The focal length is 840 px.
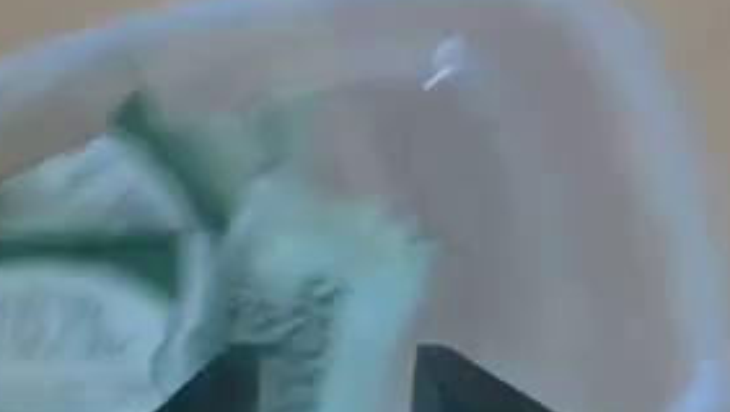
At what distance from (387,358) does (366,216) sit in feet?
0.079

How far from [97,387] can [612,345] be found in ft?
0.346

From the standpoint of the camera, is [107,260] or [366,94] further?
[366,94]

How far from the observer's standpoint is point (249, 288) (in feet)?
0.438

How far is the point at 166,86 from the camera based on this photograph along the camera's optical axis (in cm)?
15.0

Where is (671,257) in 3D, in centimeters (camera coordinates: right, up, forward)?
(6.2, -1.1, 18.1)

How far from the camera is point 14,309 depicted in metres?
0.132

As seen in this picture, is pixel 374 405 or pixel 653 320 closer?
pixel 374 405

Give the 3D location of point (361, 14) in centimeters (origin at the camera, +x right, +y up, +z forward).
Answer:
(-0.1, 3.7, 16.7)

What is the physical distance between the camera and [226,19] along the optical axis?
16.2 cm

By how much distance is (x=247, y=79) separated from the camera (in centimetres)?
16.1

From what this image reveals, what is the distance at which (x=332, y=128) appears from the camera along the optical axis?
167mm

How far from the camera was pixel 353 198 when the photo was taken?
0.168 meters

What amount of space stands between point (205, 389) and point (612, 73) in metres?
0.123

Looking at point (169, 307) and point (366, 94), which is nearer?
point (169, 307)

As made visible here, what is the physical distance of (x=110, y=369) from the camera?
0.426ft

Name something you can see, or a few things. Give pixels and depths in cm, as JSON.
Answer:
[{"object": "bin", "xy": [643, 169], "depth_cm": 17.9}]

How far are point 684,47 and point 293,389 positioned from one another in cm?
10.6
